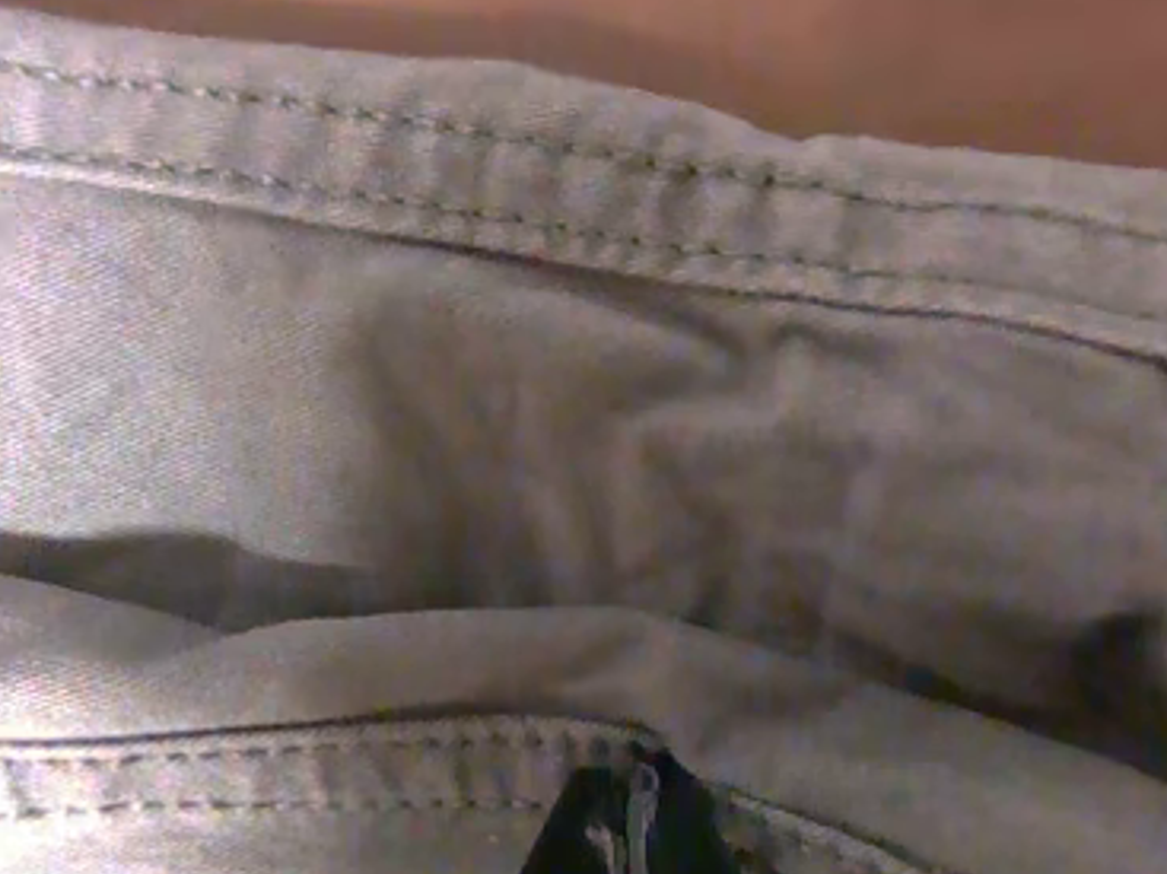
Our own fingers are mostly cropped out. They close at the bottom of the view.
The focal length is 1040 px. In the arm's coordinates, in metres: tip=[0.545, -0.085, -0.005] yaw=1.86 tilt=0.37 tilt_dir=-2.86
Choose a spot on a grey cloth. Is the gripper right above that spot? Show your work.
Grey cloth: at (303, 437)
Going straight down, the gripper lands at: (615, 792)
Offset right in the image ≈ -0.032 m
Offset up in the image ≈ 0.038 m
Image right, in the arm's axes = (cos(yaw), sin(yaw)) = (cos(1.86), sin(1.86)) = (-0.285, 0.958)
Image up, in the arm's axes = (-sin(yaw), cos(yaw)) = (-0.958, -0.285)
Move = offset right × image right + offset up × image up = -0.032 × (-0.285, 0.958) + 0.038 × (-0.958, -0.285) = (-0.027, -0.041) m
Goal = tip + move = (0.545, -0.085) + (-0.027, -0.041) = (0.518, -0.126) m
Length of the move = √((-0.027)² + (-0.041)²) = 0.049 m
Lined up (within 0.02 m)? 0.049 ≥ 0.02, so no
